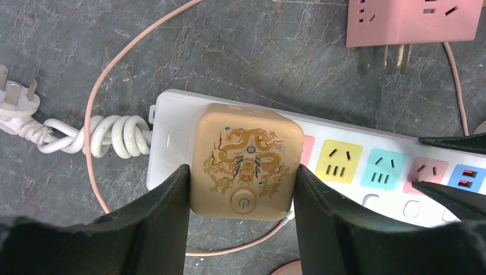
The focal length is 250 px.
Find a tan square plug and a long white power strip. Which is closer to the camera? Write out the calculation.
Tan square plug: at (249, 144), depth ≈ 12.3 cm
Long white power strip: at (367, 160), depth ≈ 20.1 cm
Compare the depths: 12.3 < 20.1
Closer: tan square plug
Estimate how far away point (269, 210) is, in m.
0.133
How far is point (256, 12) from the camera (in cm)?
19.0
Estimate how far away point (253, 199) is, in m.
0.128
